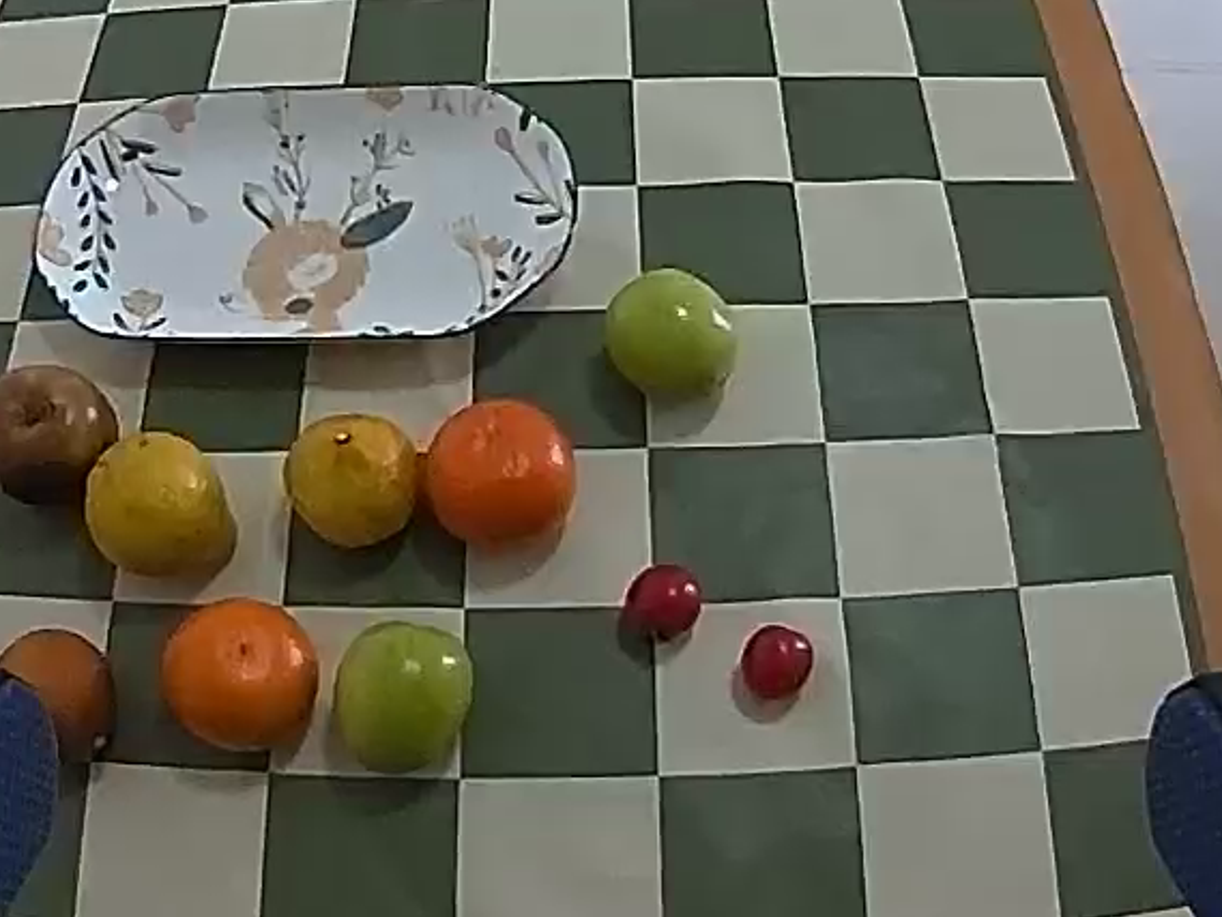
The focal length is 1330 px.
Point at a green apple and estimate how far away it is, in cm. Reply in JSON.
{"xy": [409, 679], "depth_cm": 48.4}
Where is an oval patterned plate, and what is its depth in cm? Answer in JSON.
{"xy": [230, 213], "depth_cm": 65.4}
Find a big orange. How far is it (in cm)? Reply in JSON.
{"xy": [241, 668], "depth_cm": 48.2}
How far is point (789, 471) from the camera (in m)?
0.575
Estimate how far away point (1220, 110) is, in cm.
164.6
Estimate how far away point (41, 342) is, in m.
0.622
